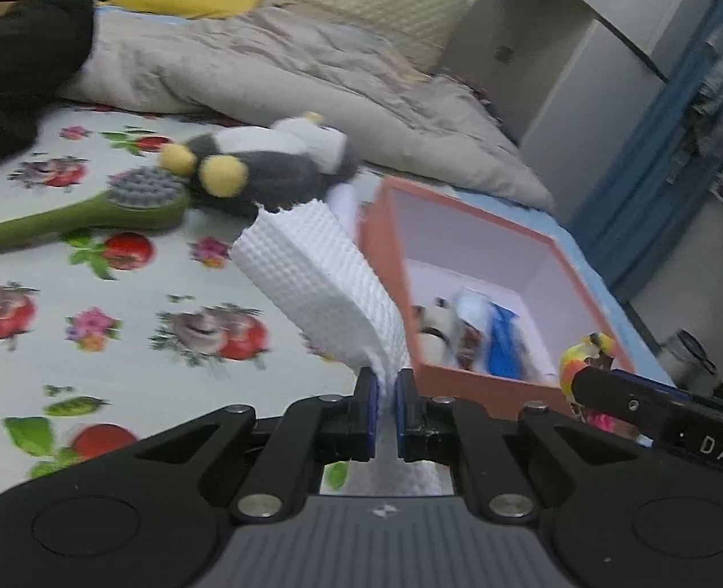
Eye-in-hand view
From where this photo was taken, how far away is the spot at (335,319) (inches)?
6.1 in from the camera.
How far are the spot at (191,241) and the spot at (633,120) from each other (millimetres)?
It comes to 2539 mm.
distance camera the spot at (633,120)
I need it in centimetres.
200.2 cm, roughly.
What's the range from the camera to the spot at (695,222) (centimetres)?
Approximately 186.7 cm.
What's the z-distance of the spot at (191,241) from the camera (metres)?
It's about 0.506 m away.
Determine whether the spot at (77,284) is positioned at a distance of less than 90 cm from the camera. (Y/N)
Y
